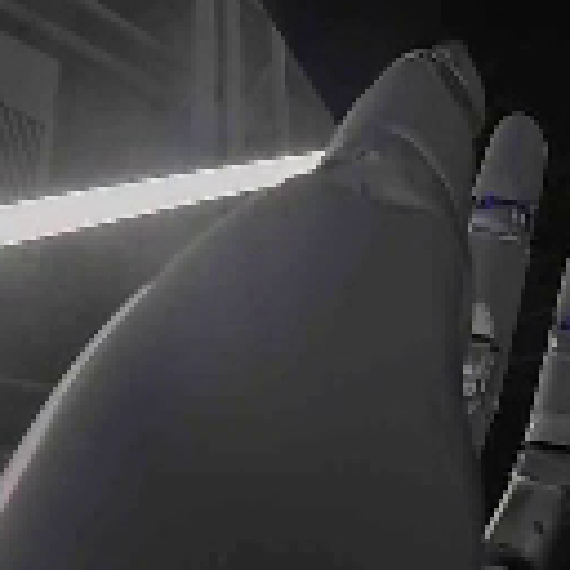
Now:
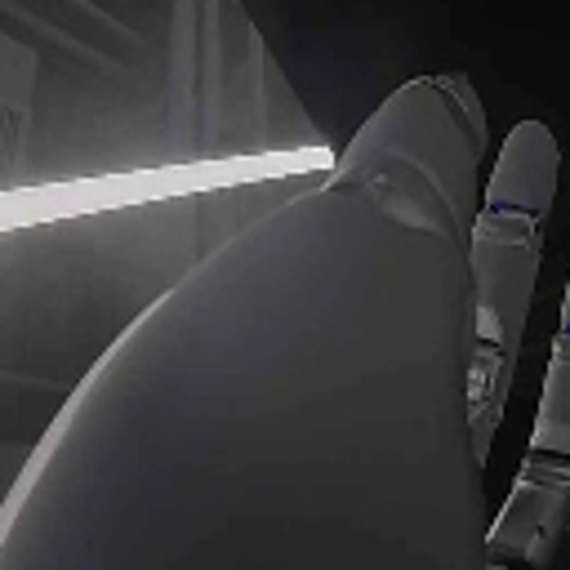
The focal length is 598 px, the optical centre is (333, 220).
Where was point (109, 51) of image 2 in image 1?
[131, 58]
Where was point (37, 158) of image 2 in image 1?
[61, 167]
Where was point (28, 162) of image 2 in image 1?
[52, 171]
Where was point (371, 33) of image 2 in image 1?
[397, 33]
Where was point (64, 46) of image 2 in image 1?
[86, 55]
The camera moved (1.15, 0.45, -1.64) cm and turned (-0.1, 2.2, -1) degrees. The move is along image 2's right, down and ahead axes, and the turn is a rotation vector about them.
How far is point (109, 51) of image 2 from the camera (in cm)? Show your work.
In image 1: (131, 58)
Lens distortion: too large to triangulate
Depth by eye ≈ 247.8 cm
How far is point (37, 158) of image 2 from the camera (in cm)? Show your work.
In image 1: (61, 167)
Lens distortion: too large to triangulate
Depth by eye ≈ 211.1 cm
